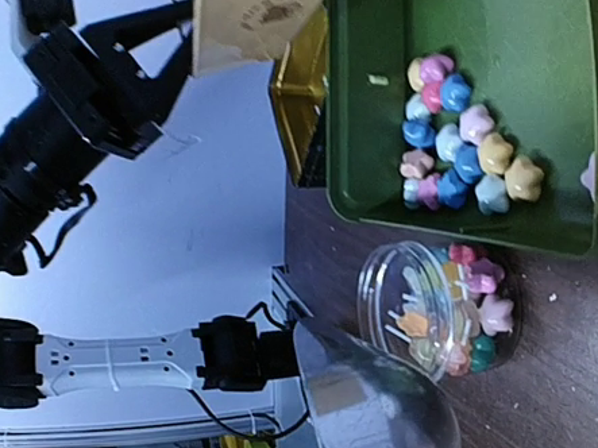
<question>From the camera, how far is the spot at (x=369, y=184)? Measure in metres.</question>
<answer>Close to 0.311 metres.</answer>
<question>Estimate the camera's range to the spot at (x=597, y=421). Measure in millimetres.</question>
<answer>Around 171 millimetres.</answer>
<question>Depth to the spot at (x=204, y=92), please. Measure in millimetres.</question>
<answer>Maybe 681 millimetres.</answer>
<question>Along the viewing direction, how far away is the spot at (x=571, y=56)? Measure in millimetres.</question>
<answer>It's roughly 181 millimetres from the lens.</answer>
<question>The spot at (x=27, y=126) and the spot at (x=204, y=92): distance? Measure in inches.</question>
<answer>Roughly 19.3 inches in a straight line.</answer>
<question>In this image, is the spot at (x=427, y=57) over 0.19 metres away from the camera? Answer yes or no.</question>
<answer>Yes</answer>
